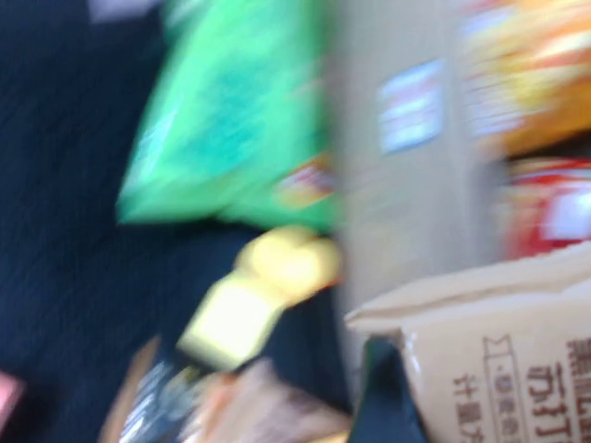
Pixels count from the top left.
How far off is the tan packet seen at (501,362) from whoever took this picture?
80 mm
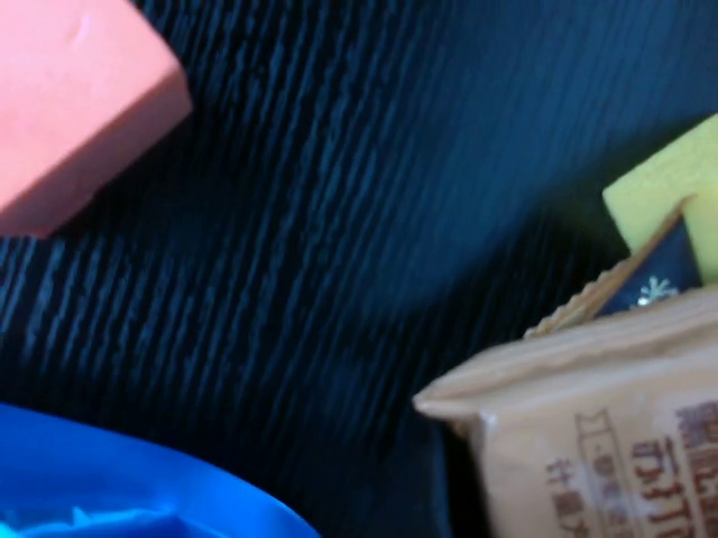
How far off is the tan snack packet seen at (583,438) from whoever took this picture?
91 mm
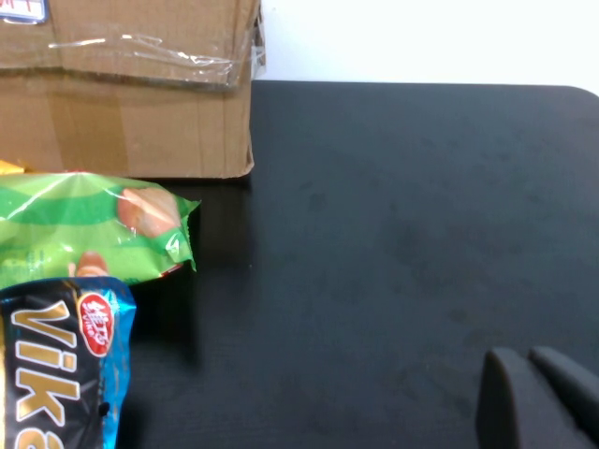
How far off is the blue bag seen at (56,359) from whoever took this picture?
285 mm
